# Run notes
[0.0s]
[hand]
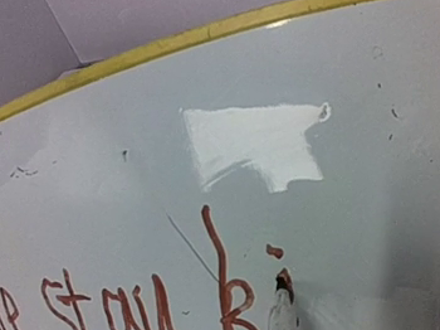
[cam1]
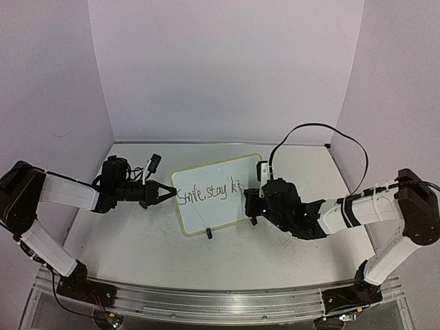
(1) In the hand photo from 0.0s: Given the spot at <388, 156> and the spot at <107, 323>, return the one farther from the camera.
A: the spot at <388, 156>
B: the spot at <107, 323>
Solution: B
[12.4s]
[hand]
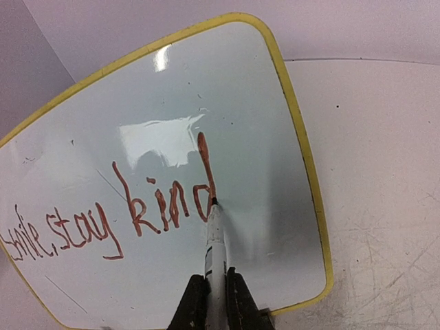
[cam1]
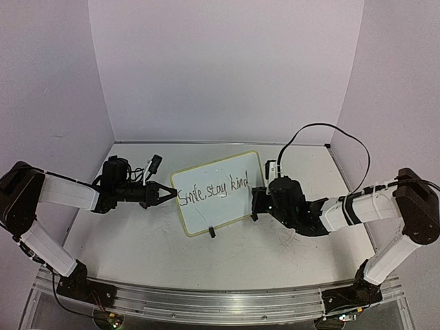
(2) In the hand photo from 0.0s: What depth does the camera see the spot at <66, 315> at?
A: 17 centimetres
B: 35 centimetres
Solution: A
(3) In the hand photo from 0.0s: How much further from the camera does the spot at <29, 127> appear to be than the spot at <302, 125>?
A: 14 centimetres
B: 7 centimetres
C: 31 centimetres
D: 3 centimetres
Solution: D
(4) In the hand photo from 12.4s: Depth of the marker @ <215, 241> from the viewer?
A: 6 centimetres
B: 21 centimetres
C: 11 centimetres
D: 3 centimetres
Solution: C
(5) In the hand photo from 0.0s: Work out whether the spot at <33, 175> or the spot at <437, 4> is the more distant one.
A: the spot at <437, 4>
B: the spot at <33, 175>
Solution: B
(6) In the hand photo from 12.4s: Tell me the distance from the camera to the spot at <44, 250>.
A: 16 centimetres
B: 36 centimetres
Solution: A
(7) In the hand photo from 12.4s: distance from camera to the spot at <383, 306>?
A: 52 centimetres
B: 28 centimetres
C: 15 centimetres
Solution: C
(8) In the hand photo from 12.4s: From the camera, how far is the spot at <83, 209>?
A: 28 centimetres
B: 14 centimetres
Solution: B
